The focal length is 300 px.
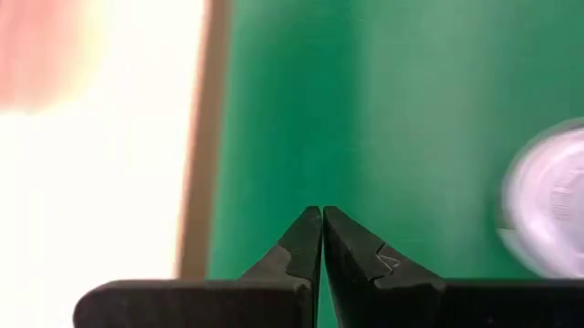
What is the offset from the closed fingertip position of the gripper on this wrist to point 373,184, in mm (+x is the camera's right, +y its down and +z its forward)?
(43, -7, 87)

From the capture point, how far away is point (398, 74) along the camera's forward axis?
203mm

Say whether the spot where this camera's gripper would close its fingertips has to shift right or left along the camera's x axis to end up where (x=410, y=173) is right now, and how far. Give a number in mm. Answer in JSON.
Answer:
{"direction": "right", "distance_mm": 64}

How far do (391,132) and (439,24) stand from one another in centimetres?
8.2

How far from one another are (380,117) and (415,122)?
23mm

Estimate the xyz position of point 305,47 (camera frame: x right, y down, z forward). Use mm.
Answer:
(9, -95, 234)

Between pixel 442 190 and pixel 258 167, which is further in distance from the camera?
pixel 258 167

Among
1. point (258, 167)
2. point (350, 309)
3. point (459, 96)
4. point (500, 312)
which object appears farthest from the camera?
point (258, 167)

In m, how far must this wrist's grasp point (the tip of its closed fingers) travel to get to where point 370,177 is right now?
0.098

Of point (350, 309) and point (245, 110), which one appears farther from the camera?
point (245, 110)

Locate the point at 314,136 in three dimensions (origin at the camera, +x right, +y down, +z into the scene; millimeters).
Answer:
(15, -23, 219)

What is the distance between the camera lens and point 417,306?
0.040 meters

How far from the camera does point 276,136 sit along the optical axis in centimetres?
23.0

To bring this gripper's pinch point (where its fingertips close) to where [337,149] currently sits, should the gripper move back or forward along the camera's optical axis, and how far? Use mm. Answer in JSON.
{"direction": "forward", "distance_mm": 101}

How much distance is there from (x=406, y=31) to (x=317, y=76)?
2.74 inches

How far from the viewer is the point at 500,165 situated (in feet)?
0.563

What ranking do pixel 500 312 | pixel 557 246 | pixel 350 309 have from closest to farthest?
pixel 500 312 < pixel 350 309 < pixel 557 246

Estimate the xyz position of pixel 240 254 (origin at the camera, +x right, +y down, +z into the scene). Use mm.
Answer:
(-41, 67, 224)

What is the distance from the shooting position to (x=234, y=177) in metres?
0.238

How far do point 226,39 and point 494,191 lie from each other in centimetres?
23.8

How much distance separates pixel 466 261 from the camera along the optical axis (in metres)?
0.170

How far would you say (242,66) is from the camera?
0.829ft

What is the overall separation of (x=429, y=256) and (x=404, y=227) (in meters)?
0.022

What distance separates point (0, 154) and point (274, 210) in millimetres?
312

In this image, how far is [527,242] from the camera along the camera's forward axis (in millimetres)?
161

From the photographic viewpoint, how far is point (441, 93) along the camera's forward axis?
19.1cm

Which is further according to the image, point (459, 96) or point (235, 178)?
point (235, 178)
